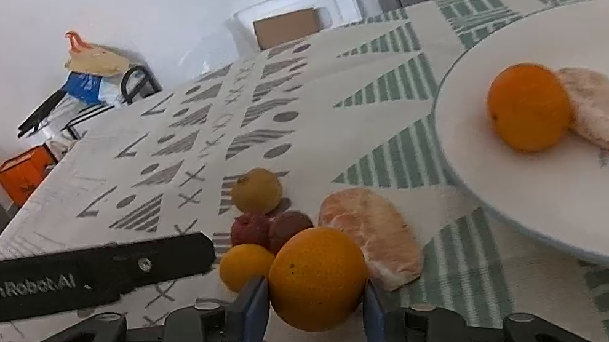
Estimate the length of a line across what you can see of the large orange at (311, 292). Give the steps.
True span ≈ 3.3 cm
Opposite edges: (299, 329), (334, 229)
Apparent span = √((334 - 299)² + (329 - 229)²) = 106 px
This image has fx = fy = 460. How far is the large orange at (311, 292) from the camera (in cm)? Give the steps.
Depth = focal length · true span / apparent span = 460 · 3.3 / 106 = 14.3 cm
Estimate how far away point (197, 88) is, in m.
0.476
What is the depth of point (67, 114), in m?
1.802
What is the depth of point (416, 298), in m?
0.175
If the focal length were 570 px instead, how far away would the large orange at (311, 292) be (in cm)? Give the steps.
Depth = focal length · true span / apparent span = 570 · 3.3 / 106 = 17.7 cm
